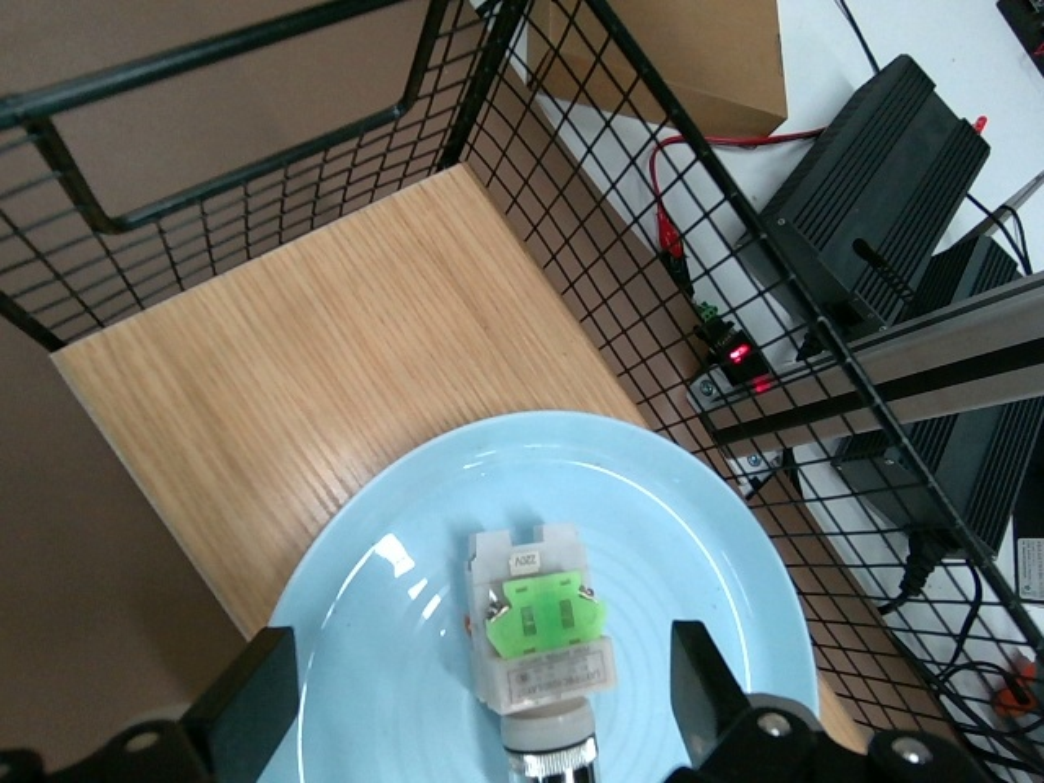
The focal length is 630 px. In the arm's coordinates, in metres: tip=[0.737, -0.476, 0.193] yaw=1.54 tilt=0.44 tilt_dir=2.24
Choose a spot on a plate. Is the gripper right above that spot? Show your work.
Plate: at (376, 599)
Spot straight below the gripper: (469, 626)
Error right in the picture ≈ -0.024 m
Error up in the picture ≈ 0.006 m
Picture right, in the arm's axes = (cos(yaw), sin(yaw)) = (cos(1.54), sin(1.54)) = (0.031, 1.000)
Picture up, in the arm's axes = (-sin(yaw), cos(yaw)) = (-1.000, 0.031)
Move = error right × picture right + error up × picture up = -0.024 × (0.031, 1.000) + 0.006 × (-1.000, 0.031) = (-0.007, -0.024) m
New position = tip + move = (0.737, -0.476) + (-0.007, -0.024) = (0.730, -0.500) m
Length of the move = √((-0.007)² + (-0.024)²) = 0.025 m
Lined up (within 0.02 m)? 0.025 ≥ 0.02, so no
